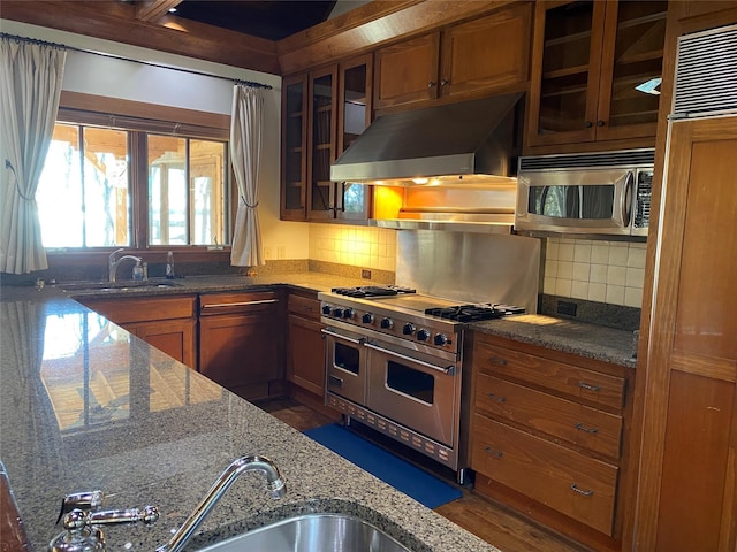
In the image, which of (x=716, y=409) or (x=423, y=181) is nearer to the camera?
(x=716, y=409)

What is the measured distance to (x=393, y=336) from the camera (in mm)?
3275

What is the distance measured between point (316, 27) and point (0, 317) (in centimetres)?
273

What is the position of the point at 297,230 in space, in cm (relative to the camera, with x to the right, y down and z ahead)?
(-63, -41, 501)

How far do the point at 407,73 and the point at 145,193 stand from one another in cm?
212

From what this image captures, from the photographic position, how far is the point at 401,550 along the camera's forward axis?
99 cm

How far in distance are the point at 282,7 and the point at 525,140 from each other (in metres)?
2.47

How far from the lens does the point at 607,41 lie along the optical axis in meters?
2.53

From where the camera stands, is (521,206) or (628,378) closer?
(628,378)

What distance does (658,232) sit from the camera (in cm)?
205

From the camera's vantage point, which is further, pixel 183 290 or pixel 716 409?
pixel 183 290

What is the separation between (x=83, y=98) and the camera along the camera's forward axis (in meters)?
3.86

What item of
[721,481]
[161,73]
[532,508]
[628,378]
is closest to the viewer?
[721,481]

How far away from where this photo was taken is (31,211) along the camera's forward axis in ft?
11.8

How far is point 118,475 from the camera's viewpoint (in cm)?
113

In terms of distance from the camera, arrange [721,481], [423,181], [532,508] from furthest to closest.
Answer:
[423,181] > [532,508] > [721,481]

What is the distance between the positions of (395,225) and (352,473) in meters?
2.57

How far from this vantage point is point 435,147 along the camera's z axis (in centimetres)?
306

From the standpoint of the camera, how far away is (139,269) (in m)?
4.11

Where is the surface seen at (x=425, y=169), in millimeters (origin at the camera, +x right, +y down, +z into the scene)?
(309, -578, 3049)

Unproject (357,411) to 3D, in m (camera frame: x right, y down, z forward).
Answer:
(-0.07, 0.87, 3.61)

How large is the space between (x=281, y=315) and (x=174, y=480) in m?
3.22

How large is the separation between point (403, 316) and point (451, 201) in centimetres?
99
